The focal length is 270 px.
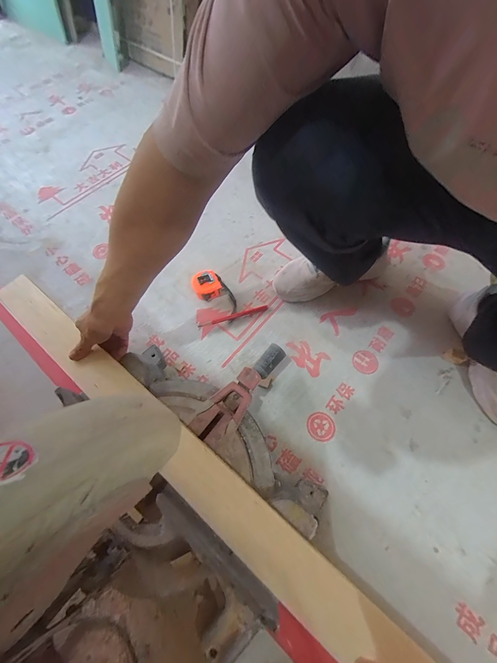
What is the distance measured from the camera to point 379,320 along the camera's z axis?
2.047 feet

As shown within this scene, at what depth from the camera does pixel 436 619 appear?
401mm

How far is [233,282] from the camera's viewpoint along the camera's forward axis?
670 mm

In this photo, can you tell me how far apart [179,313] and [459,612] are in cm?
69.5

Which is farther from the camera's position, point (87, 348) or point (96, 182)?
point (96, 182)

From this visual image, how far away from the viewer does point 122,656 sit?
386mm

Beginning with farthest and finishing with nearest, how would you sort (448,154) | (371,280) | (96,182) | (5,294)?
(96,182) > (371,280) > (5,294) > (448,154)

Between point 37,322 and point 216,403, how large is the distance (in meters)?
0.37

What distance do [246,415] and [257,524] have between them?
16.6cm

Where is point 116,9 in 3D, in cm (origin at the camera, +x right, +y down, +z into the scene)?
(-53.8, -131.3, 111.2)

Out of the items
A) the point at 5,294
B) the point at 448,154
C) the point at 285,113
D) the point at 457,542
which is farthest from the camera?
the point at 5,294

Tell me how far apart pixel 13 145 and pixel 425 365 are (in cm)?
135.1

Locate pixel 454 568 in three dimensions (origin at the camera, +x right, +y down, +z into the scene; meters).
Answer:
(0.321, 0.368, 0.424)

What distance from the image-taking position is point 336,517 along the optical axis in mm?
456

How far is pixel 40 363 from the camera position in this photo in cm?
57.7

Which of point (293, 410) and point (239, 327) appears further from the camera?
point (239, 327)

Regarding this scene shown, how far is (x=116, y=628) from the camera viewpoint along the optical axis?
398mm

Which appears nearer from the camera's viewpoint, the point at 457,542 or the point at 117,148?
the point at 457,542

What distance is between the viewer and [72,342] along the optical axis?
19.01 inches

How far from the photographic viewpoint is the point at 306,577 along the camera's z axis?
0.33 meters

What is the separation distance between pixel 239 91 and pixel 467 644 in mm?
730

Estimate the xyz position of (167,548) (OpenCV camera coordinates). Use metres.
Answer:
(-0.112, 0.298, 0.375)

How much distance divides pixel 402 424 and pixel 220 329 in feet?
1.34
